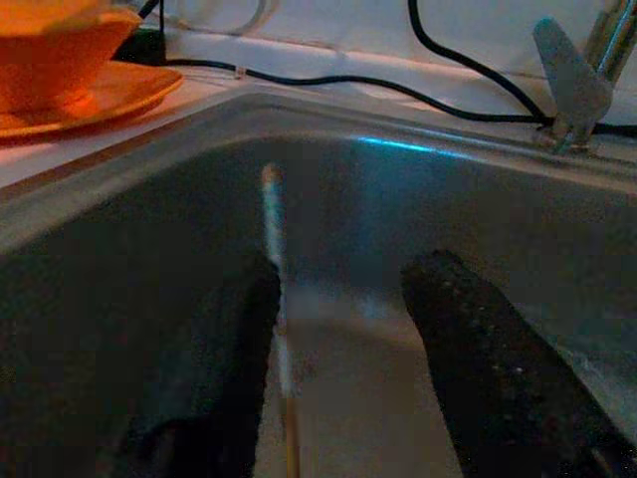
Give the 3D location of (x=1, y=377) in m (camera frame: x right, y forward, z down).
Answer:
(-0.125, 0.158, 0.057)

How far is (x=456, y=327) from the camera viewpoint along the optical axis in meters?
0.076

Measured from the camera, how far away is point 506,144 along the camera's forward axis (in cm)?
29.0

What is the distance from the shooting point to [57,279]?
176mm

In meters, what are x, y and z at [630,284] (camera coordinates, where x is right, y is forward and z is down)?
(0.217, 0.275, 0.035)

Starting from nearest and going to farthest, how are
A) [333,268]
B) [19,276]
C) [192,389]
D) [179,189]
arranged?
[192,389]
[19,276]
[179,189]
[333,268]

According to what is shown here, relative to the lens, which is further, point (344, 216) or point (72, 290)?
point (344, 216)

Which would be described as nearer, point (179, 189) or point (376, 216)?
point (179, 189)

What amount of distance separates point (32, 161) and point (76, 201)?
54mm

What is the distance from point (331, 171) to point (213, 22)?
0.225 meters

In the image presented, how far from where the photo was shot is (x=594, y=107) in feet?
0.817

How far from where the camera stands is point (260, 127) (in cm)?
29.3

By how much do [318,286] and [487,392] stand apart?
0.281 m

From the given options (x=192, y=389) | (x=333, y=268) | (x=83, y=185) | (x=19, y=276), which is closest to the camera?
(x=192, y=389)

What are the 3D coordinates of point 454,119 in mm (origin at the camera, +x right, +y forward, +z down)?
(114, 332, -95)

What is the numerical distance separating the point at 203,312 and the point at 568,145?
0.300 metres

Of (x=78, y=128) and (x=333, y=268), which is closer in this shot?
(x=78, y=128)

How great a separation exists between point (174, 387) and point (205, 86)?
0.347 metres

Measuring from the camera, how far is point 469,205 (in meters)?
0.292

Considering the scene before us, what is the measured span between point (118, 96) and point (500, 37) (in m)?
0.296

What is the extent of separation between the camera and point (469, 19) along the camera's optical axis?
0.318 meters

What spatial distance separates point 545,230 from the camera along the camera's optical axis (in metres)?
0.281

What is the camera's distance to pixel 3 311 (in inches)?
6.16
